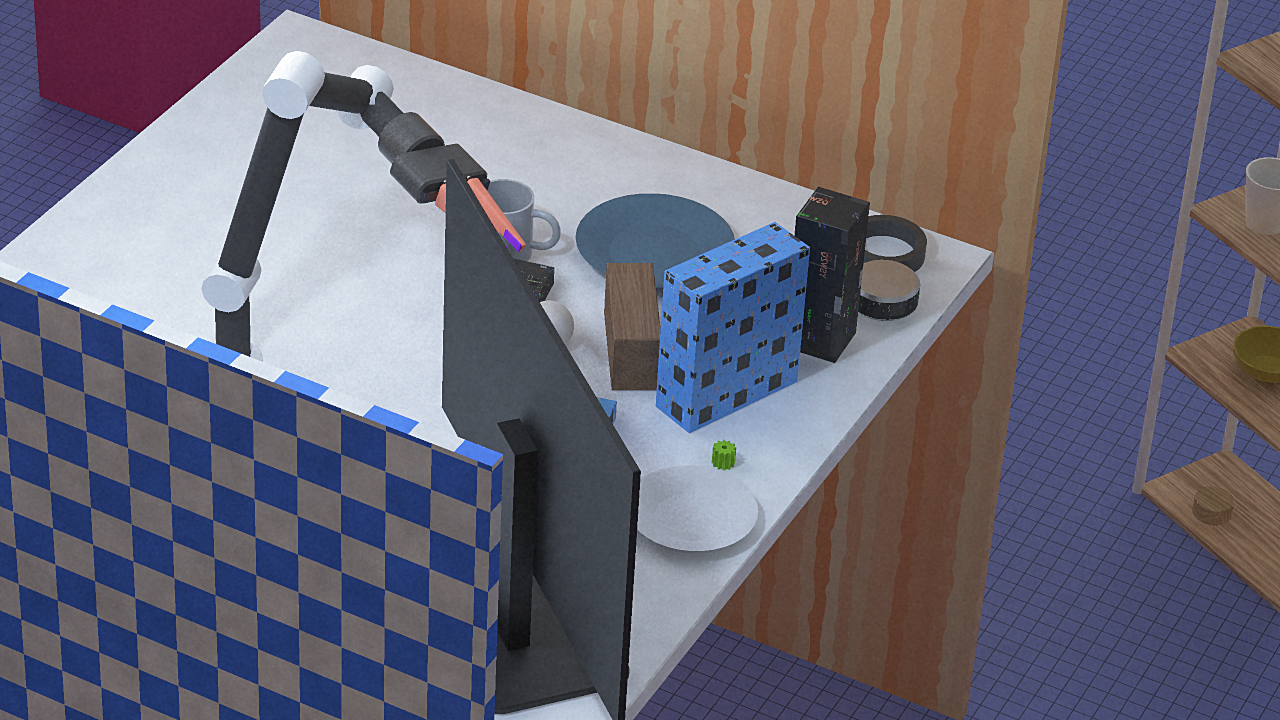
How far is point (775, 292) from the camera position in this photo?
4167mm

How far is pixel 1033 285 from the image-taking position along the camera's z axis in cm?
593.7

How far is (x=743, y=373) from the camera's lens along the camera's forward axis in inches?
165.67

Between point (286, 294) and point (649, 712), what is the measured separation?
40.24 inches

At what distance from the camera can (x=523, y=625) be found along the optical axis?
12.685ft

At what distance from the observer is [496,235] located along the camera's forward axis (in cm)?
373.6

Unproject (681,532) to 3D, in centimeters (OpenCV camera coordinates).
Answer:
(4.6, 19.2, 405.6)

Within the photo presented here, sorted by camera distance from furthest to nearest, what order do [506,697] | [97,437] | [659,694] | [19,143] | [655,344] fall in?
[19,143] > [659,694] > [655,344] > [506,697] > [97,437]

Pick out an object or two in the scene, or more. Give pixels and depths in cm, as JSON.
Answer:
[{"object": "monitor", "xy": [544, 475], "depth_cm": 372.3}, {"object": "plate", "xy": [650, 232], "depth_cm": 450.2}]

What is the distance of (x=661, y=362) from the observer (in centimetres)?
419.2

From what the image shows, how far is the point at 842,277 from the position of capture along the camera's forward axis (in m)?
4.241

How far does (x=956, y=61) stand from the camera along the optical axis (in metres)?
4.508

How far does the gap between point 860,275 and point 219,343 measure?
2.484 feet

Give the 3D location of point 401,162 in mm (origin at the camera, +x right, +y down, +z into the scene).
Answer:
(-266, -220, 4062)

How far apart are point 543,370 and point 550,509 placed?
0.519 feet

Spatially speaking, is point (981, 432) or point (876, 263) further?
point (981, 432)

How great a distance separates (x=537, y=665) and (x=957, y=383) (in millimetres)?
1100

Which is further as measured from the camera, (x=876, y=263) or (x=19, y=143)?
(x=19, y=143)
